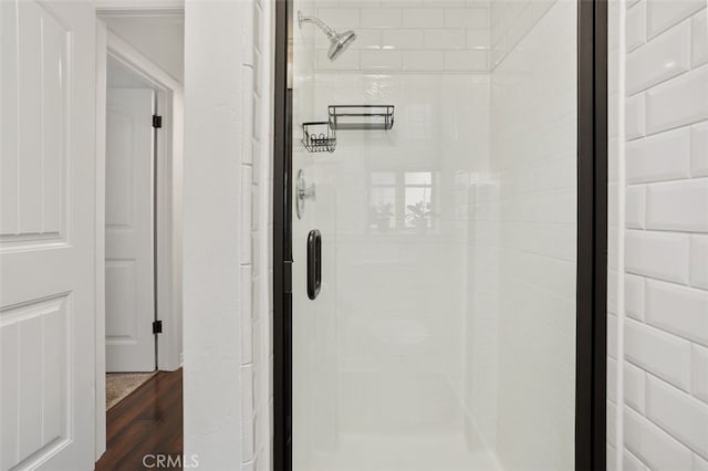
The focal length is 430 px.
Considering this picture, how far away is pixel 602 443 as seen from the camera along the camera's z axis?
982 millimetres

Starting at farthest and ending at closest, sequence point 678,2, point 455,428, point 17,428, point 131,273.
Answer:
point 131,273 → point 455,428 → point 17,428 → point 678,2

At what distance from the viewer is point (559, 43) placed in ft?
3.90

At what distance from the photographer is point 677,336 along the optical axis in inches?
30.9

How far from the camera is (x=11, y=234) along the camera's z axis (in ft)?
4.27

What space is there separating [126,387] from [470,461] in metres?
2.39

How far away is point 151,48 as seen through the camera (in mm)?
2732

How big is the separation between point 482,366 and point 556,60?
1.14 metres

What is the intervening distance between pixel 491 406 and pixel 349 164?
3.56ft

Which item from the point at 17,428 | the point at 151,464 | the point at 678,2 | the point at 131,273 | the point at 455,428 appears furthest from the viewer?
the point at 131,273

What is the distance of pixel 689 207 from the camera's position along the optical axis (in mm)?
752

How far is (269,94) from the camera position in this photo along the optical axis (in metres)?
0.95

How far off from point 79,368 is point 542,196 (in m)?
1.77

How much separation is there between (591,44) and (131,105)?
3114mm

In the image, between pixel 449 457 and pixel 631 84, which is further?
pixel 449 457

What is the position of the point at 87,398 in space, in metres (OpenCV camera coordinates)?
(-1.06, 0.65, 1.72)

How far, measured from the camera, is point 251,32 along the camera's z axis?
33.5 inches

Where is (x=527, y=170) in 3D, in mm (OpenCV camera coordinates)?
(588, -220, 1474)

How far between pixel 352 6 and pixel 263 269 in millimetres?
1134

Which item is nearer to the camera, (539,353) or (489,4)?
(539,353)

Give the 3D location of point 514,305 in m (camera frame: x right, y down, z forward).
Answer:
(0.59, 0.26, 1.58)

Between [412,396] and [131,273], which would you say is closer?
[412,396]

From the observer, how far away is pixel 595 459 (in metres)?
0.99
